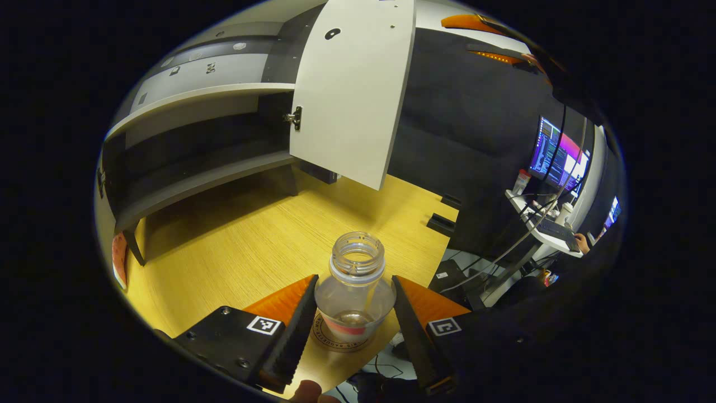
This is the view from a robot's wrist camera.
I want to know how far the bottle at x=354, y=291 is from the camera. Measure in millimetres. 100
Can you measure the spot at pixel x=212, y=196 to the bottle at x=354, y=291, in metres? 0.459
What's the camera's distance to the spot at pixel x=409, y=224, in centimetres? 37.2
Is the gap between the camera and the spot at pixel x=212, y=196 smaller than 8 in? No
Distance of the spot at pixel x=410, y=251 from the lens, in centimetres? 30.4
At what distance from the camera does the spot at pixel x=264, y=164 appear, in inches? 11.1
